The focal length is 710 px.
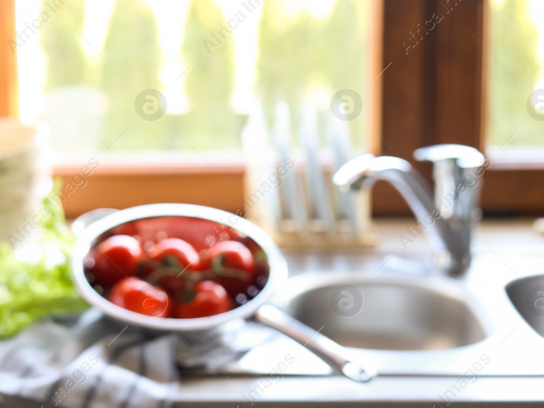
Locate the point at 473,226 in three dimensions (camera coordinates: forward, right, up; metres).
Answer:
(1.20, 0.34, -0.04)

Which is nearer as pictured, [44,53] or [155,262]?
[155,262]

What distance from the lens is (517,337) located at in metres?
0.85

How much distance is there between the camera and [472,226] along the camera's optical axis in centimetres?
112

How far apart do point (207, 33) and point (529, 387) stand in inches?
35.0

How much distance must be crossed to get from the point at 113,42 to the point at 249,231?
60cm

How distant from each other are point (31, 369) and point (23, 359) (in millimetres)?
27

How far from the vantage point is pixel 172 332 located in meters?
0.80

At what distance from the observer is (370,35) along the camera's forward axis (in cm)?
136

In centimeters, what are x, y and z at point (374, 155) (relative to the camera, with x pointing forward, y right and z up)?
(138, 20, 10)

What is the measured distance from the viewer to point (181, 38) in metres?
1.35

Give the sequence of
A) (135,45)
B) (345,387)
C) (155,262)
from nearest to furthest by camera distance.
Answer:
(345,387)
(155,262)
(135,45)

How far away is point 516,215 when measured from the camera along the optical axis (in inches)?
55.5

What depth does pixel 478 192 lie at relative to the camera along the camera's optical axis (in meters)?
1.33

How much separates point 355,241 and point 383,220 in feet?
0.68

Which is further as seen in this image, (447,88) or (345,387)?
(447,88)

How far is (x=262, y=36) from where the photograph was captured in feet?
4.43

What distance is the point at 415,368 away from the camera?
0.76 meters

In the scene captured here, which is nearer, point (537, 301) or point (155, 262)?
point (155, 262)

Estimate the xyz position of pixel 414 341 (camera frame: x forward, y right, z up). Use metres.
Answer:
(1.05, 0.21, -0.20)

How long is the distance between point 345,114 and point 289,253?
34 centimetres

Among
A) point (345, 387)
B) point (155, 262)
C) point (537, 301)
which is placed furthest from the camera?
point (537, 301)

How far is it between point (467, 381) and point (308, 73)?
0.79 m
